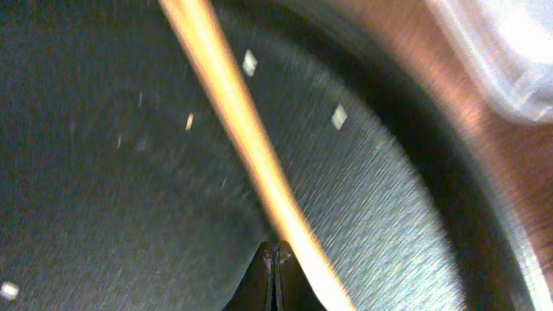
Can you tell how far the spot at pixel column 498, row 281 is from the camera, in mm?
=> around 103 mm
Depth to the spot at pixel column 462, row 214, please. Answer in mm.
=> around 106 mm
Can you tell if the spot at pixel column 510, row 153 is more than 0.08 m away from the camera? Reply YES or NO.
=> YES
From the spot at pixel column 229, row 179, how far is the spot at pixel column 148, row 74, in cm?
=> around 5.4 cm
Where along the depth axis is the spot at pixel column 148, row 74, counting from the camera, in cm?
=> around 11.6 cm
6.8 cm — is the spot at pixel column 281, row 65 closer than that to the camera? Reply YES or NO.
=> NO
